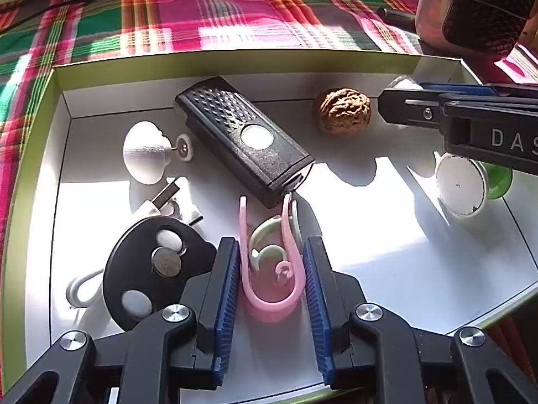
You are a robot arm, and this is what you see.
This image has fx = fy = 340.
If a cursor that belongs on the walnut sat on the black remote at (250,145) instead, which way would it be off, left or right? Left
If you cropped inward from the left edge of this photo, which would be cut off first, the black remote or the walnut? The black remote
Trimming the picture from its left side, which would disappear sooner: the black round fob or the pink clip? The black round fob
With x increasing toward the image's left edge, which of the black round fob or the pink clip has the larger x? The black round fob
